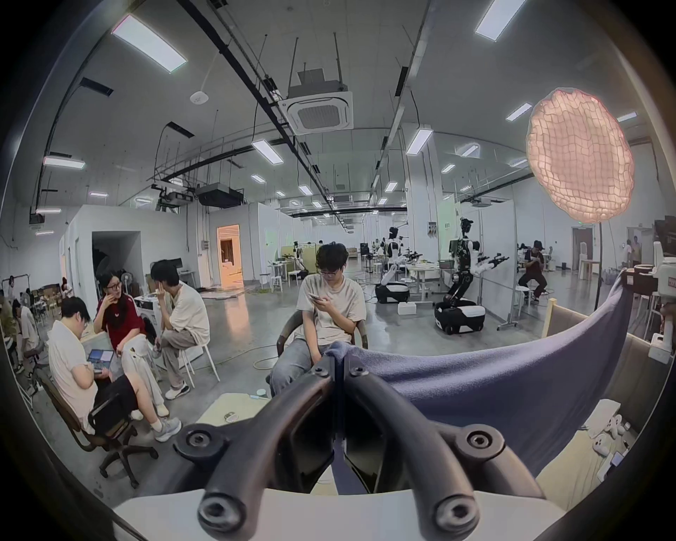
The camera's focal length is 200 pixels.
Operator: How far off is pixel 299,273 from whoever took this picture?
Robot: It's 7314 mm away.
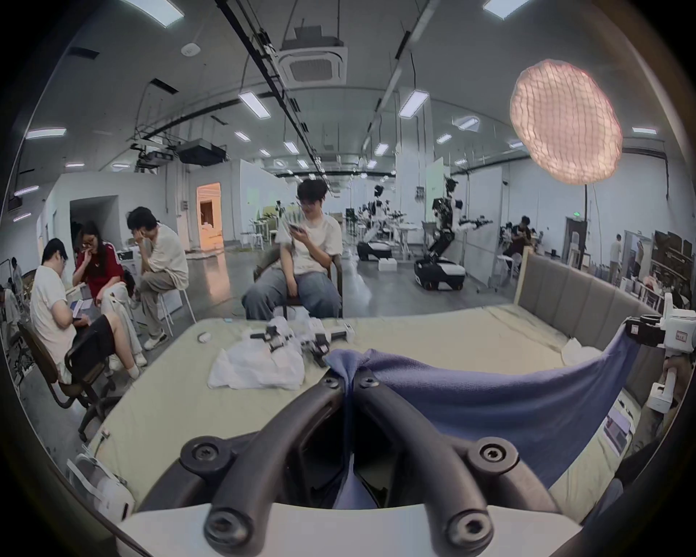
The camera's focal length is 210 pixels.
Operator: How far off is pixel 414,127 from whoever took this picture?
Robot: It's 4873 mm away.
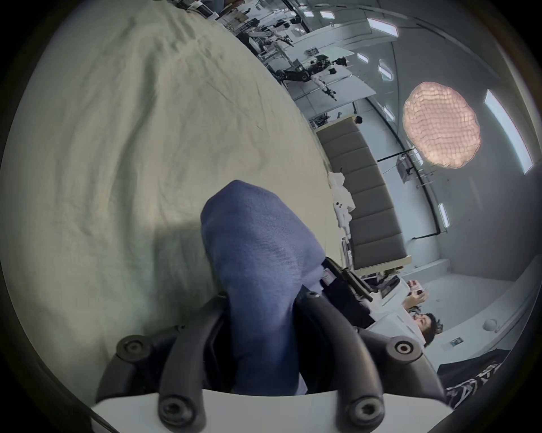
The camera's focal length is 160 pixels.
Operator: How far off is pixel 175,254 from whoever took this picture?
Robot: It's 86 mm away.
